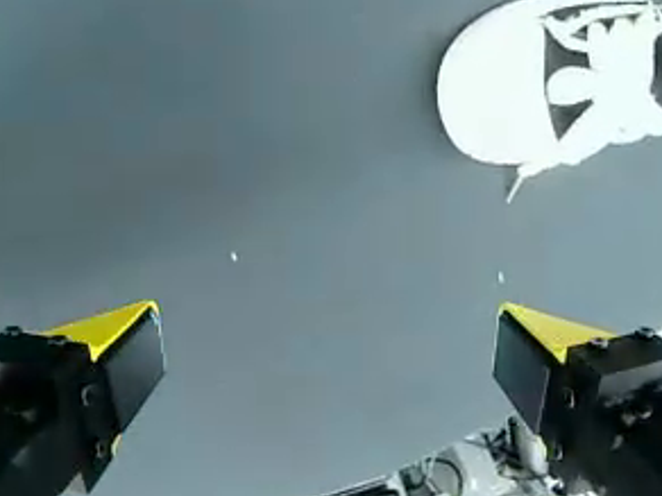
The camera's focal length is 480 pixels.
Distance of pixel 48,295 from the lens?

27.9 centimeters

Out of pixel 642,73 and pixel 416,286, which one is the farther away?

Pixel 416,286

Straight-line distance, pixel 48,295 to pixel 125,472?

16.4 centimeters

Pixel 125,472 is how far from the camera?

33.7 centimeters

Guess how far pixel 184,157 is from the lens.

26.2 centimeters

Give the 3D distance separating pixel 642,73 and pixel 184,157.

26.0 centimeters

